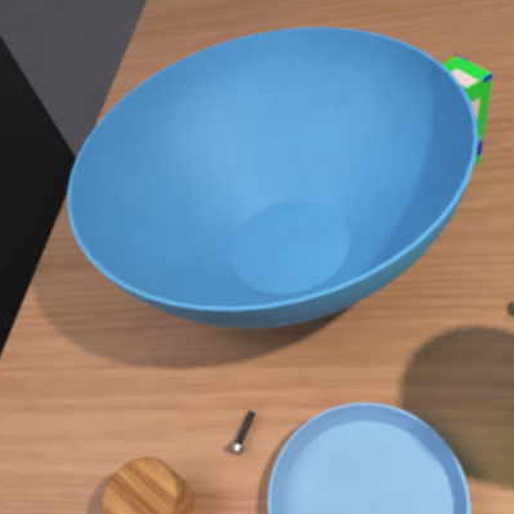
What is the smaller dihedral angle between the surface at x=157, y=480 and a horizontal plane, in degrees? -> 0
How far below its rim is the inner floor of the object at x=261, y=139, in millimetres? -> 95
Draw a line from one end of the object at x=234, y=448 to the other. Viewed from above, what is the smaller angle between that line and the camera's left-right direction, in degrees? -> 66
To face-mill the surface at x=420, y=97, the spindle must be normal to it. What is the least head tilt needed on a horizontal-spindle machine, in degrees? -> 23
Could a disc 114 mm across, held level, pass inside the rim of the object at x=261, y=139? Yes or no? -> Yes
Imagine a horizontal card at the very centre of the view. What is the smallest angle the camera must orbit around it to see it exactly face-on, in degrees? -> 41
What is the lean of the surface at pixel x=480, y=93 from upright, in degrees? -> 0
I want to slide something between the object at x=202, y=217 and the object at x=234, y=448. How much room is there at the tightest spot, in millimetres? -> 52
